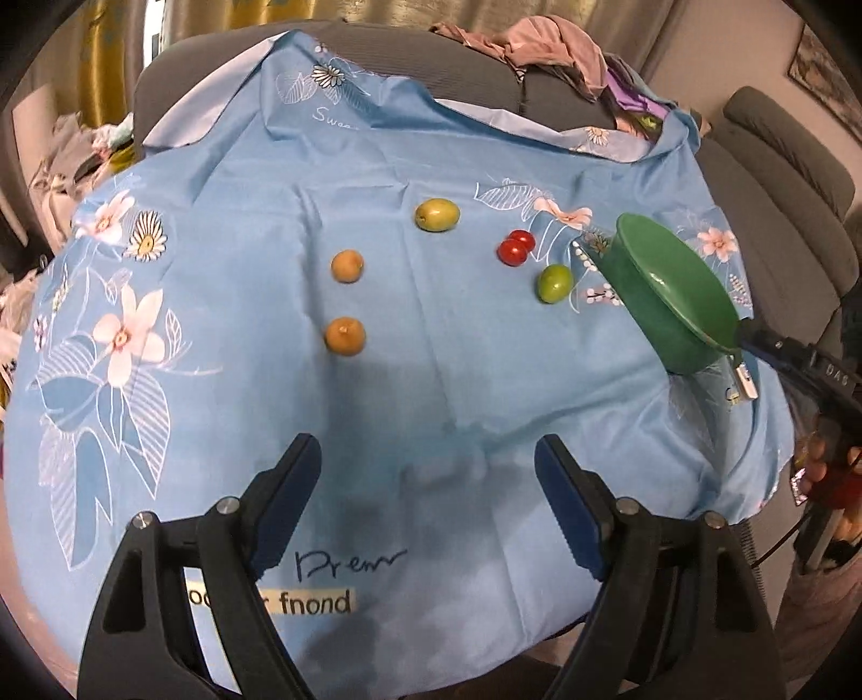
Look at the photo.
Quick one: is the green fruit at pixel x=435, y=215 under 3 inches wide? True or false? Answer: true
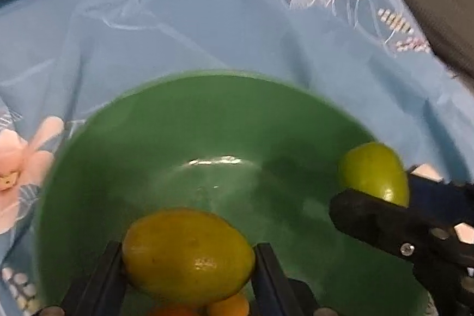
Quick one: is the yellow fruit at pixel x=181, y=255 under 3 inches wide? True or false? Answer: true
